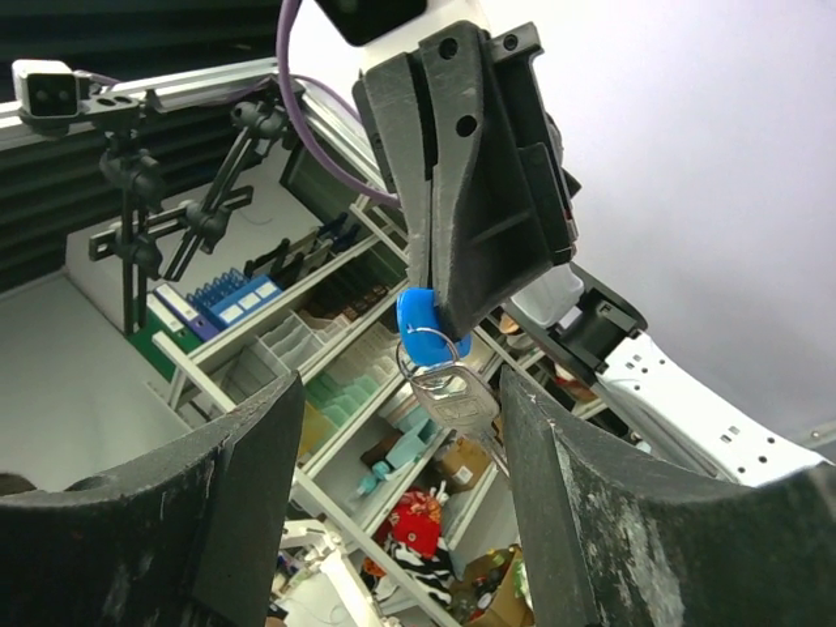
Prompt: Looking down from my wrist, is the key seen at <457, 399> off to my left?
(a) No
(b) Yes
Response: (a) No

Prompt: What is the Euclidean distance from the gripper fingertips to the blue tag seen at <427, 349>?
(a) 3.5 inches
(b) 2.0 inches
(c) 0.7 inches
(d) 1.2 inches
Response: (c) 0.7 inches

